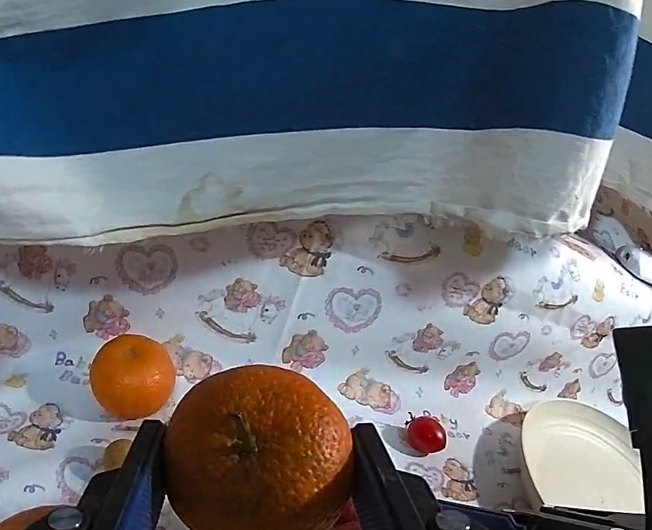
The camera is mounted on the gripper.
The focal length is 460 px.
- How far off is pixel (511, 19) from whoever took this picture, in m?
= 0.188
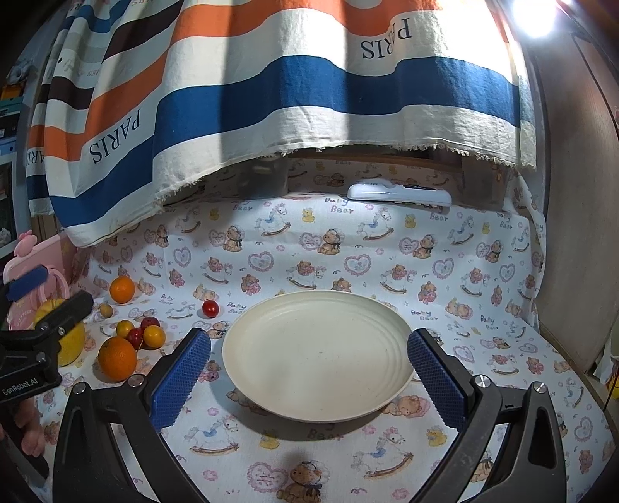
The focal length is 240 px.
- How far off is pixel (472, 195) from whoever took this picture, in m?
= 0.297
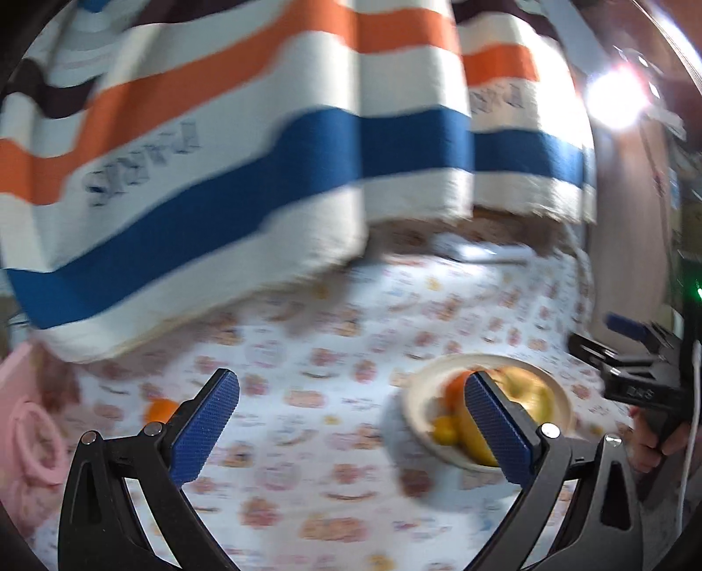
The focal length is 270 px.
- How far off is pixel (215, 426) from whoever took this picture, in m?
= 0.081
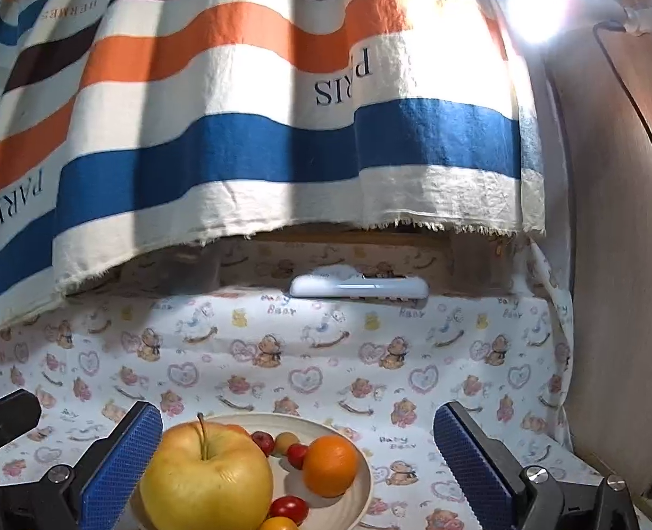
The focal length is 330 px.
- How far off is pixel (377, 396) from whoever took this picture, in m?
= 0.331
